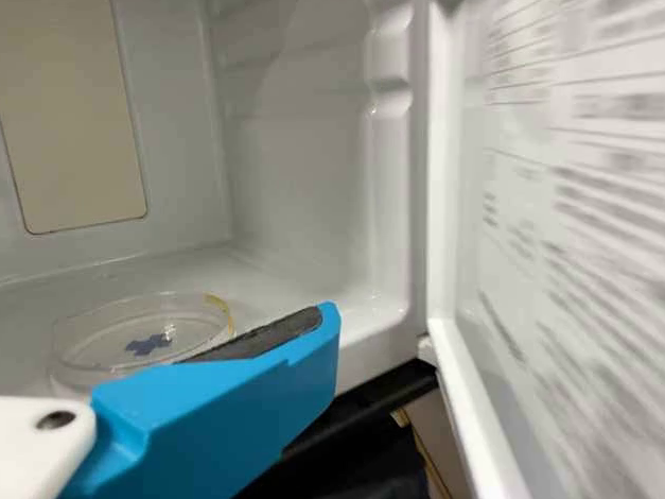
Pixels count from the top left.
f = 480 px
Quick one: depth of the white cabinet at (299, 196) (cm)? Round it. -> 38 centimetres
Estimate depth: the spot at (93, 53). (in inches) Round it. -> 16 inches
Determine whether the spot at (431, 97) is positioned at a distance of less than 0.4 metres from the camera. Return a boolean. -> true
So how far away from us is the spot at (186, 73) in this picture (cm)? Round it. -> 44 centimetres
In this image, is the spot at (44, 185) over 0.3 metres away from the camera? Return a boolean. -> true
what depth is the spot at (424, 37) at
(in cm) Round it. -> 25 centimetres
